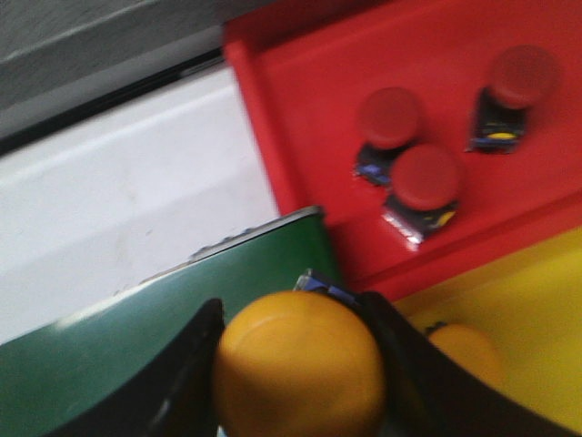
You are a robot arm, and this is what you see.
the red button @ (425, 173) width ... 3.7 cm
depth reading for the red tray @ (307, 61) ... 37.1 cm
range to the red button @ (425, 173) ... 24.9 cm
